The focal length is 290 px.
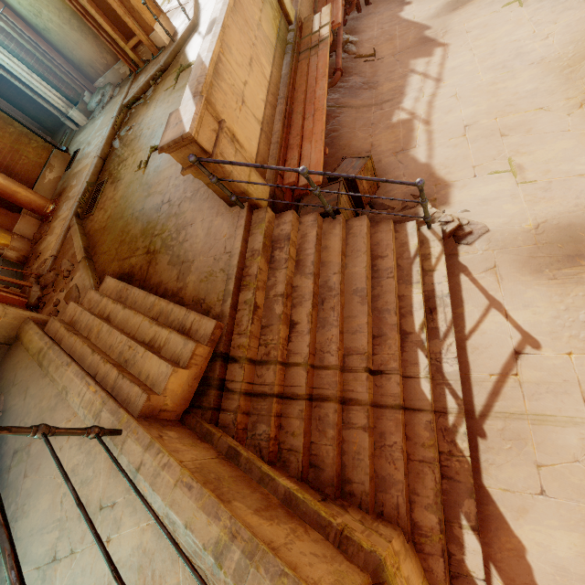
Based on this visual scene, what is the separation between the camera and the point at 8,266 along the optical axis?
6941 millimetres

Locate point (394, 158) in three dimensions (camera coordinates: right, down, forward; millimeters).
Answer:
(1918, -2520, 5504)

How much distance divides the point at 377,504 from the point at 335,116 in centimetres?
723

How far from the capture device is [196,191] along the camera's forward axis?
4.89m

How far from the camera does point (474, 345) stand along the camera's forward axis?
346cm

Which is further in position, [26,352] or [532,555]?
[26,352]

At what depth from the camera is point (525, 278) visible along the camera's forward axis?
355 cm

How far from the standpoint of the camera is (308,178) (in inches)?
135

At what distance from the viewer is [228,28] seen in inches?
164

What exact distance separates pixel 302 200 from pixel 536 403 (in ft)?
13.1

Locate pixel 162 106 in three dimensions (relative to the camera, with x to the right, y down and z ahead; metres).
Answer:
(-3.21, -4.59, 7.21)

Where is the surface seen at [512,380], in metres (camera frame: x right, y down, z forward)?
(2.39, 0.96, 3.18)

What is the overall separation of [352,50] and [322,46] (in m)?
3.39

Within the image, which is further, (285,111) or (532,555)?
(285,111)

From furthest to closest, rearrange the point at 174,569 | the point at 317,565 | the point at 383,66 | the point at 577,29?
the point at 383,66
the point at 577,29
the point at 174,569
the point at 317,565

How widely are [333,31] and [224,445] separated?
364 inches

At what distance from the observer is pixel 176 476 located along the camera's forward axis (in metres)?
2.12

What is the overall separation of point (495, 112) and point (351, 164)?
2734mm

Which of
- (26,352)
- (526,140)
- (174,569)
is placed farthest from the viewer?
(526,140)

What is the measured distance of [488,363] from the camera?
333 centimetres

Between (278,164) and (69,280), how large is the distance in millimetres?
4582

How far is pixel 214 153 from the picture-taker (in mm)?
3365

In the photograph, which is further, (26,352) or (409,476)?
(26,352)
